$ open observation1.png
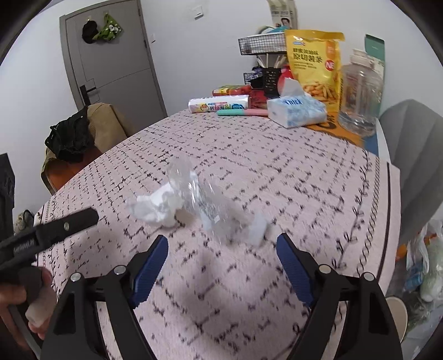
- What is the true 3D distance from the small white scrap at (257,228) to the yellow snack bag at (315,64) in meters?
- around 0.531 m
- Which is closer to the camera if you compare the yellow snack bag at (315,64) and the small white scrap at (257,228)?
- the small white scrap
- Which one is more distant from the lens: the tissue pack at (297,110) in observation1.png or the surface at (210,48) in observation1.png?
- the surface at (210,48) in observation1.png
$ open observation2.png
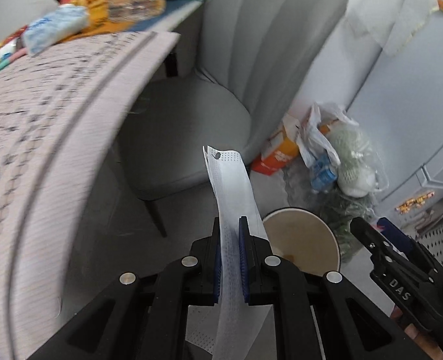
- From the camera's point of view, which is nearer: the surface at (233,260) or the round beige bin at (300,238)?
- the surface at (233,260)
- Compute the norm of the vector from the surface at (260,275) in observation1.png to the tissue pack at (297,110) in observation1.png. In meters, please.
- around 0.346 m
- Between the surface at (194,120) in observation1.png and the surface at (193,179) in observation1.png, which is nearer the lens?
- the surface at (193,179) in observation1.png
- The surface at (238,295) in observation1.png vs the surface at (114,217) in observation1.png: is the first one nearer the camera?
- yes
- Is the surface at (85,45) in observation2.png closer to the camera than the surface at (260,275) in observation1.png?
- no
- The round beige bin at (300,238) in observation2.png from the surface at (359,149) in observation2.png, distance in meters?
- around 0.378 m
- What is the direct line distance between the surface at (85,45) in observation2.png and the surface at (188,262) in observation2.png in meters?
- around 0.318 m
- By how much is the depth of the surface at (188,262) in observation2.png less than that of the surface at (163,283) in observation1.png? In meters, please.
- 0.070 m
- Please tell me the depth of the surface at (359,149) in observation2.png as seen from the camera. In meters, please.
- around 0.581 m
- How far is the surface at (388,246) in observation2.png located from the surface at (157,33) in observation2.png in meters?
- around 0.366 m
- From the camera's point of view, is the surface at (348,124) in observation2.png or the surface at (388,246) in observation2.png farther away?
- the surface at (348,124) in observation2.png
